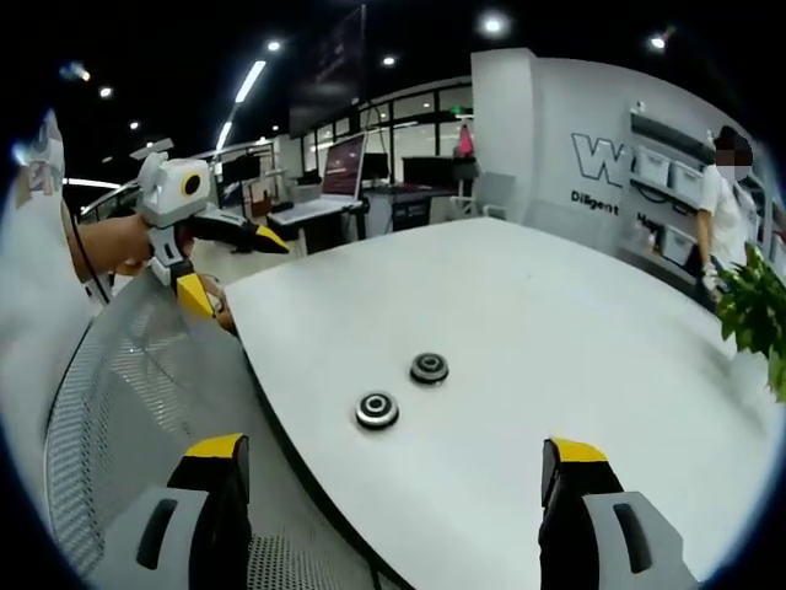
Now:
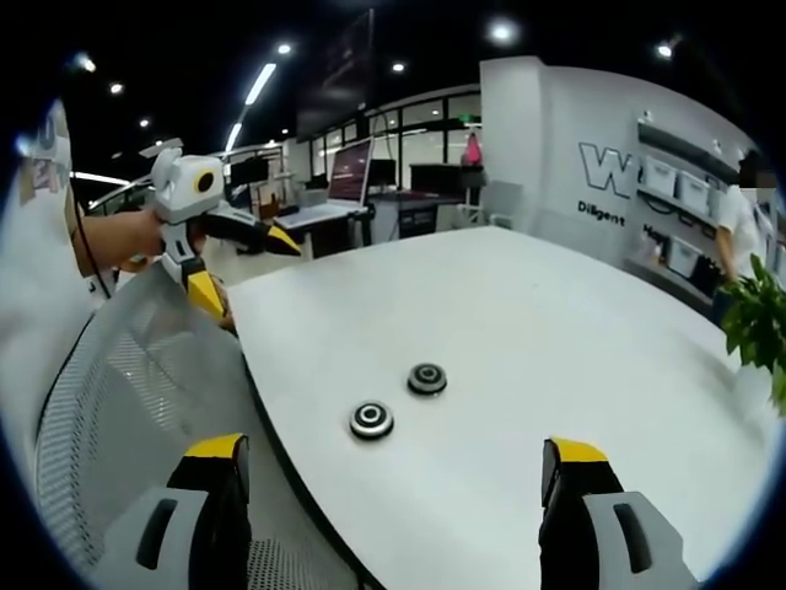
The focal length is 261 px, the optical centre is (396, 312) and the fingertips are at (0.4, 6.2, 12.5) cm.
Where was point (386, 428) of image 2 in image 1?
[392, 418]
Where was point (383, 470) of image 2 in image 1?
[389, 462]
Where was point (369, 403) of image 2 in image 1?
[373, 393]
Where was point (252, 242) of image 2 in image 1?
[240, 242]
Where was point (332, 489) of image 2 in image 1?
[340, 481]
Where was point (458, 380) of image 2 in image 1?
[459, 370]
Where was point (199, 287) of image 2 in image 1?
[188, 289]
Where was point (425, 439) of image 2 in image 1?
[428, 429]
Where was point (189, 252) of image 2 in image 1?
[178, 255]
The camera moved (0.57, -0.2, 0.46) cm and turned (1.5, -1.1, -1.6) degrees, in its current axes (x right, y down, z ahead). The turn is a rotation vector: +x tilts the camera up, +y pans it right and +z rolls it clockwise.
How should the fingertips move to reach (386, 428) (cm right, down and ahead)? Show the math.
In image 1: (392, 418)
Lens distortion: small
Corrected for the turn = (392, 418) rotated by (-1.5, 1.1, 1.6) degrees = (394, 426)
Disparity in x = 394 - 386 = 8 px, too small to triangulate
Estimated depth ≈ 22.7 cm
Right of the camera ≈ -0.9 cm
Down from the camera ≈ 10.8 cm
From the fingertips = (right, down, depth) - fingertips = (-0.9, 10.8, 22.7) - (0.4, 6.2, 12.5) = (-1.3, 4.6, 10.2) cm
Between the fingers? no
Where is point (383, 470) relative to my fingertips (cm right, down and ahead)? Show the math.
In image 1: (389, 462)
Lens distortion: too large to triangulate
Estimated depth ≈ 20.2 cm
Right of the camera ≈ -1.1 cm
Down from the camera ≈ 14.0 cm
From the fingertips = (right, down, depth) - fingertips = (-1.1, 14.0, 20.2) - (0.4, 6.2, 12.5) = (-1.5, 7.8, 7.7) cm
Between the fingers? no
